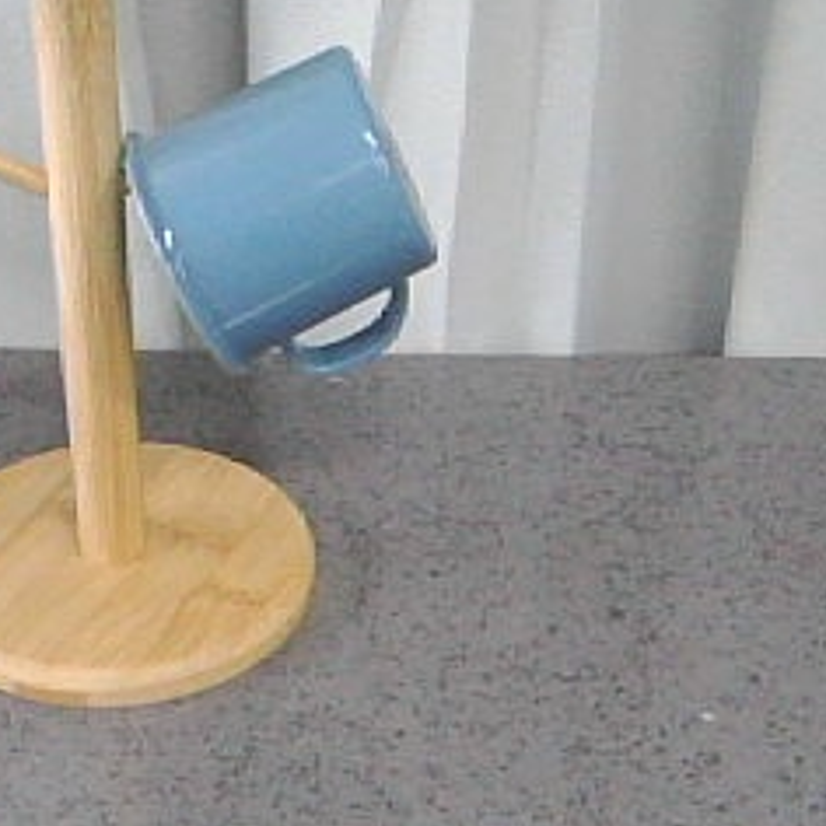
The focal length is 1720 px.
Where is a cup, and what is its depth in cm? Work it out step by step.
Position in the image: (281, 215)
Opposite edges: (177, 282), (407, 179)
Size in pixels = √((407 − 177)² + (282 − 179)²) = 252 px
True size ≈ 6.9 cm
Depth = focal length × true size / size in pixels = 1720 × 6.9 / 252 = 47.1 cm
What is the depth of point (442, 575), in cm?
57.3
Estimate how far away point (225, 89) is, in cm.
65.0
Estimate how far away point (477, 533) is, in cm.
59.0
